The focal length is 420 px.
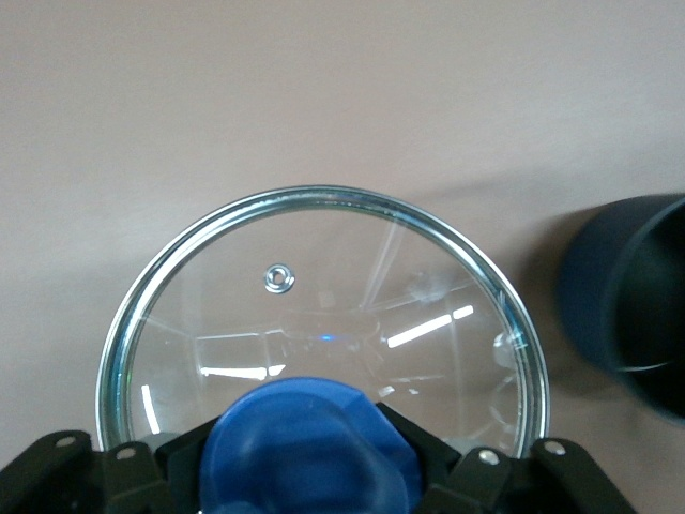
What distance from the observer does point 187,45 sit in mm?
336

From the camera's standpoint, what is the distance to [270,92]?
1.117 feet

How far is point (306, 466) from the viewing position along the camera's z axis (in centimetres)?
10.8

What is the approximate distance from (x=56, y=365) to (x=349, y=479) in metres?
0.363

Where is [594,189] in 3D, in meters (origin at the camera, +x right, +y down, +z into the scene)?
(0.211, -0.062, 0.350)

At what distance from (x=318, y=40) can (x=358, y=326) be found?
9.37 inches

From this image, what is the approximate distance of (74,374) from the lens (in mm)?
363

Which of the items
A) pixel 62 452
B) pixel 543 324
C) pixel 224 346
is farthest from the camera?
pixel 224 346

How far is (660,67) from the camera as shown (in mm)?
340

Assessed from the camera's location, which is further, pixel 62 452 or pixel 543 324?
pixel 543 324

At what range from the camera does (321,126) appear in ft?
1.127

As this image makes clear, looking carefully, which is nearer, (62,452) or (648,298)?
(62,452)

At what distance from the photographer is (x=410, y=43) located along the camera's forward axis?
337 millimetres

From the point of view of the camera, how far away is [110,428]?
159mm

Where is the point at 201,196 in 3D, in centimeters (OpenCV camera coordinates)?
(-12.1, -5.5, 34.9)

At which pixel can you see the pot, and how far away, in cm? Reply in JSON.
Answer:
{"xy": [632, 310], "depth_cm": 35.4}

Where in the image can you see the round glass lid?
(320,310)

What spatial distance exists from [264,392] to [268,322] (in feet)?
0.739

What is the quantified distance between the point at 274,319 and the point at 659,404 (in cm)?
29.0
